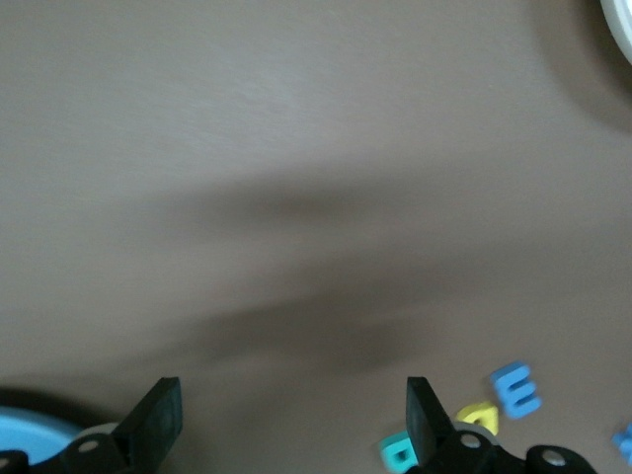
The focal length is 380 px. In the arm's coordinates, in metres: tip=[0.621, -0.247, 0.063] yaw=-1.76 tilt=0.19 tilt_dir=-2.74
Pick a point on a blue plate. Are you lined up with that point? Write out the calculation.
Blue plate: pixel (30, 437)
Spot straight below the gripper: (289, 316)
Offset right in the image ≈ -0.153 m
Offset up in the image ≈ -0.062 m
Image right, in the arm's axes = (cos(yaw), sin(yaw)) = (cos(-1.76), sin(-1.76)) = (-0.188, -0.982)
Image up, in the arm's axes = (-sin(yaw), cos(yaw)) = (0.982, -0.188)
Move = offset right × image right + offset up × image up = -0.153 × (-0.188, -0.982) + (-0.062) × (0.982, -0.188) = (-0.032, 0.162) m
Target = tip + move = (0.621, -0.247) + (-0.032, 0.162) = (0.589, -0.085) m
Distance to move = √((-0.032)² + 0.162²) = 0.165 m
Lined up (within 0.02 m)? 0.165 ≥ 0.02, so no
